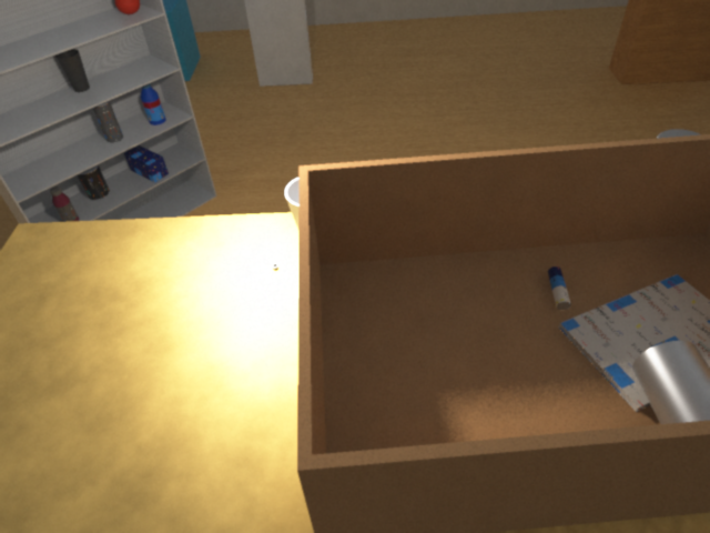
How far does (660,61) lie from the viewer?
245.9 centimetres

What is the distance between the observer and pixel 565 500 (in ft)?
1.585

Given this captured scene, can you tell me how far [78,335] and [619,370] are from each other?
690 mm

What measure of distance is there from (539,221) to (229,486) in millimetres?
533

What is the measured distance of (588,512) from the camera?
1.668 ft

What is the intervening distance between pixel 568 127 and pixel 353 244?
6.109 ft

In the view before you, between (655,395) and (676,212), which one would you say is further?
(676,212)

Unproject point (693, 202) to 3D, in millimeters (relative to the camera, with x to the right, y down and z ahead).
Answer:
(479, -90, 764)

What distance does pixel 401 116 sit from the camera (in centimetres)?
242.7

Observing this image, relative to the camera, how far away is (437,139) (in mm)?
2277

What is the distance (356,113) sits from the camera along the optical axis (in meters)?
2.458

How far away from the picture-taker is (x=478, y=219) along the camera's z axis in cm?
75.8

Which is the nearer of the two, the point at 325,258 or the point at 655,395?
the point at 655,395

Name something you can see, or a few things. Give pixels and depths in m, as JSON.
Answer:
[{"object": "battery", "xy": [558, 288], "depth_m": 0.722}, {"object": "book", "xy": [640, 330], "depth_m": 0.676}]

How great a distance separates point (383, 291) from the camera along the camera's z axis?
2.478 feet

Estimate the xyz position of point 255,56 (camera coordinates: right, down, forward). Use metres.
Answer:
(-0.474, -1.004, 2.580)

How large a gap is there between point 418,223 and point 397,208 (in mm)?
43

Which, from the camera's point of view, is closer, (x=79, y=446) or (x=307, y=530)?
(x=307, y=530)
